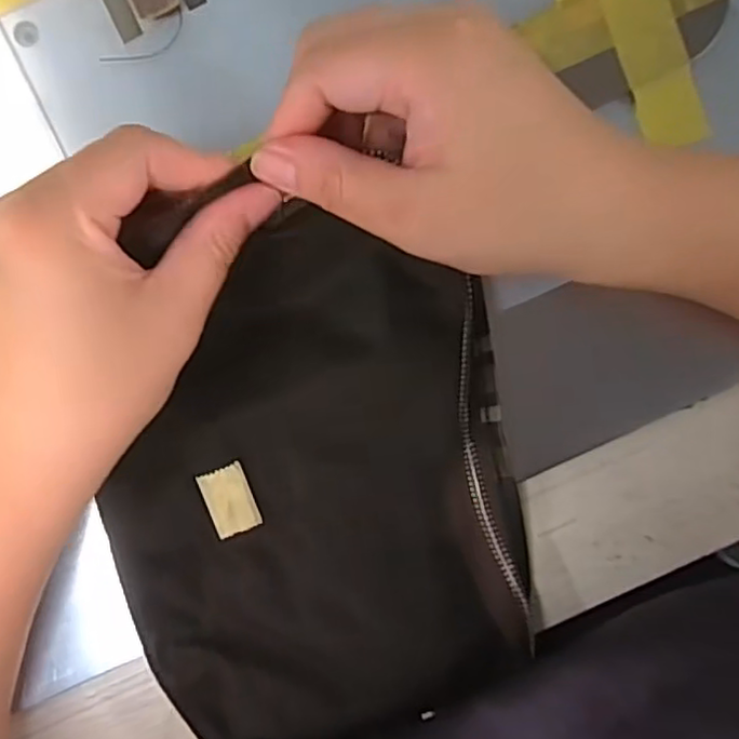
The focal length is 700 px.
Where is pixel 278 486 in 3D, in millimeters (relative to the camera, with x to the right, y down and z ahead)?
(-37, 47, 276)

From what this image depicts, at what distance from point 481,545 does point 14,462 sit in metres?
0.179

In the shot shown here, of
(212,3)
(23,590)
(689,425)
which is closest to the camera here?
(23,590)

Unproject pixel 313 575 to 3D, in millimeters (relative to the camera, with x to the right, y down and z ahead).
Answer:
(-23, 84, 283)

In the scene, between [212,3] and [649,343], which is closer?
[212,3]

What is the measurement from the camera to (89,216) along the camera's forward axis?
0.611 ft

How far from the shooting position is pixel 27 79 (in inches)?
9.89

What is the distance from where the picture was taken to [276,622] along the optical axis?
11.08 inches

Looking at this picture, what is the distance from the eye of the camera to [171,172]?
205mm

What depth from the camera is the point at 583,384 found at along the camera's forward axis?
0.304 m

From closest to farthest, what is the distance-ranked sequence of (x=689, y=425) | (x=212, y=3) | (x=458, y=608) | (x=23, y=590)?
(x=23, y=590)
(x=212, y=3)
(x=458, y=608)
(x=689, y=425)

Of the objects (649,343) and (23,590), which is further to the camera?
(649,343)

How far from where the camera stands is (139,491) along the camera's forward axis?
0.260 m

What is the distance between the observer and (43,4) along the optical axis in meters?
0.248

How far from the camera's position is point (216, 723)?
285 mm

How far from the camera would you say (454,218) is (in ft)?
0.683

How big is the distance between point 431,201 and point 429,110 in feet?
0.081

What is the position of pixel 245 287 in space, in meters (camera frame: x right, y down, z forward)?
(-0.045, -0.029, 0.251)

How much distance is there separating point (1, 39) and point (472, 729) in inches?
11.81

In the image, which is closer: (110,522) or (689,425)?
(110,522)

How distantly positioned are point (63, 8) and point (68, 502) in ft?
0.588

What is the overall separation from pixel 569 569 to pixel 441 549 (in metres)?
0.066

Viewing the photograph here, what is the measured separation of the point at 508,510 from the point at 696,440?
9.2cm
